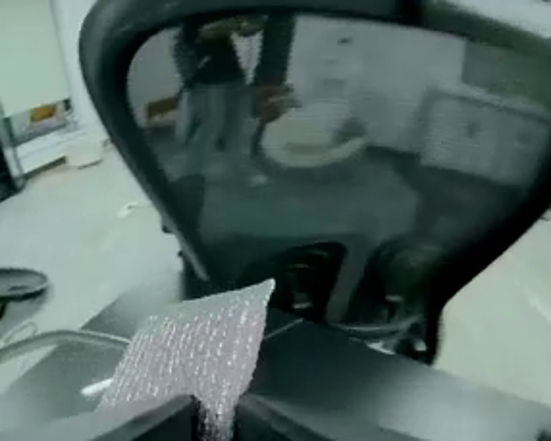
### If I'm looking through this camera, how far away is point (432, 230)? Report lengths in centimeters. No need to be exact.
The camera is separated from point (432, 230) by 37 cm.

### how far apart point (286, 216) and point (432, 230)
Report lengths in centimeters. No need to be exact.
Point (286, 216) and point (432, 230) are 20 cm apart.

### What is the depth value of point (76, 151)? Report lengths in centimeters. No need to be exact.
The z-distance from the camera to point (76, 151) is 283 cm.

